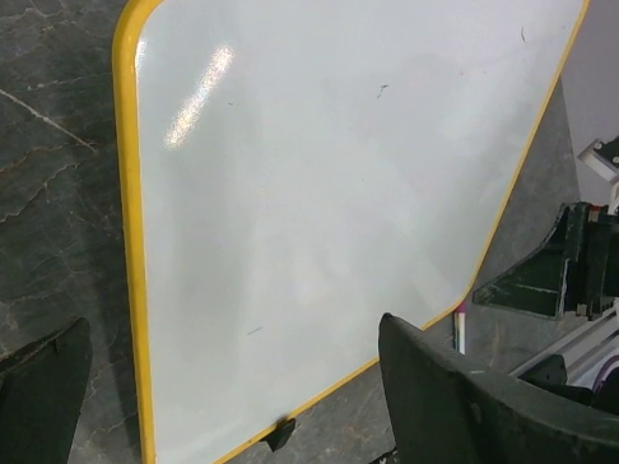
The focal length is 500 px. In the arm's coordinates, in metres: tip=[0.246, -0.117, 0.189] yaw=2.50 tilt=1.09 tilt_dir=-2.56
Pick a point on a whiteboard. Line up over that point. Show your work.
Whiteboard: pixel (326, 126)
Going straight down, the gripper lands at: (136, 325)
Error right in the image ≈ 0.073 m
Error up in the image ≈ 0.088 m
Image right, in the arm's axes = (cos(yaw), sin(yaw)) = (cos(2.50), sin(2.50)) = (-0.801, 0.598)
Image up, in the arm's axes = (-sin(yaw), cos(yaw)) = (-0.598, -0.801)
Move = error right * image right + error up * image up = 0.073 * (-0.801, 0.598) + 0.088 * (-0.598, -0.801) = (-0.111, -0.027) m
New position = tip + move = (0.246, -0.117) + (-0.111, -0.027) = (0.135, -0.144) m
Length of the move = sqrt((-0.111)^2 + (-0.027)^2) = 0.114 m
Lined up before moving (within 0.02 m)? 0.114 >= 0.02, so no
